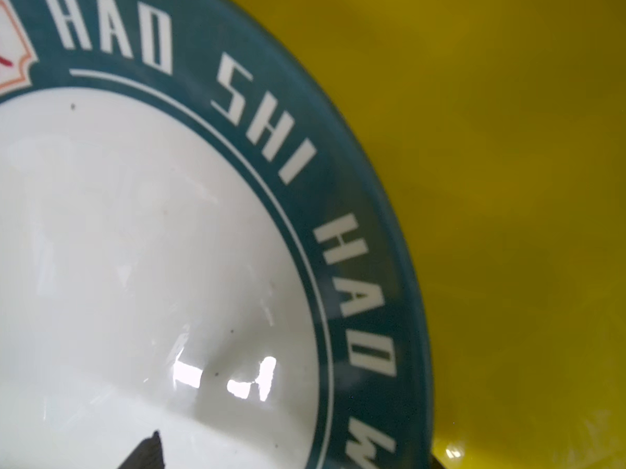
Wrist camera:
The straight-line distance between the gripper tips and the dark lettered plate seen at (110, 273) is 6.8 cm.
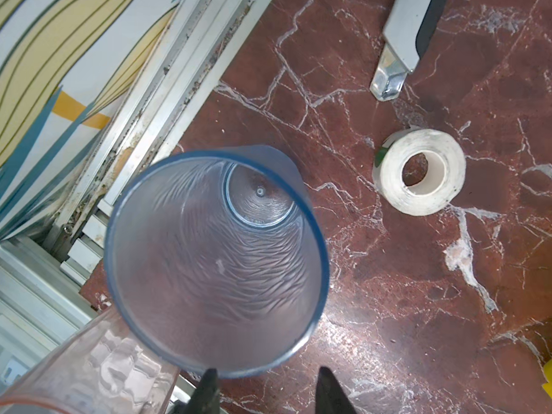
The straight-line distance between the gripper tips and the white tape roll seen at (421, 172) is 18.9 cm.
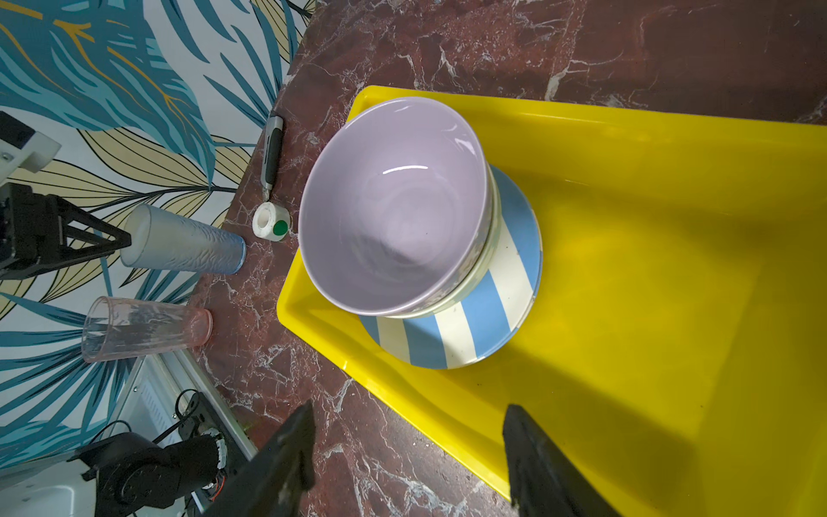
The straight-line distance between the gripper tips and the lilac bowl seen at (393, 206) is 20.0 cm.
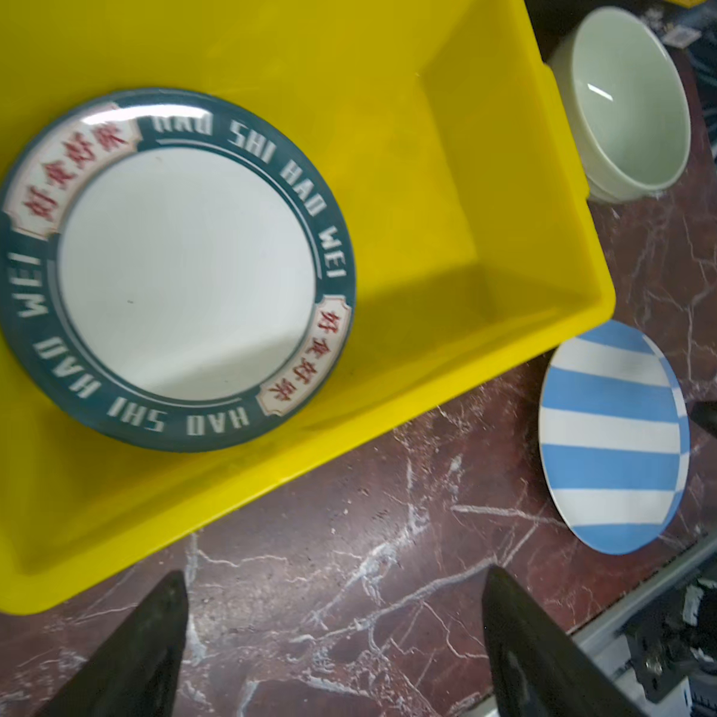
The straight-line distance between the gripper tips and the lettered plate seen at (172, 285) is 19.0 cm.
